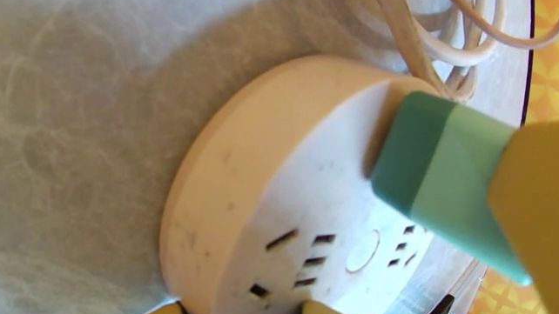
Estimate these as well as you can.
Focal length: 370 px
If someone said the round white socket at pixel (292, 202) is to the right of the green plug at pixel (441, 176) in this photo, would they be wrong?
yes
After rotating the photo 90 degrees counterclockwise, is the round white socket at pixel (292, 202) lower or higher than the green plug at pixel (441, 176)?
lower
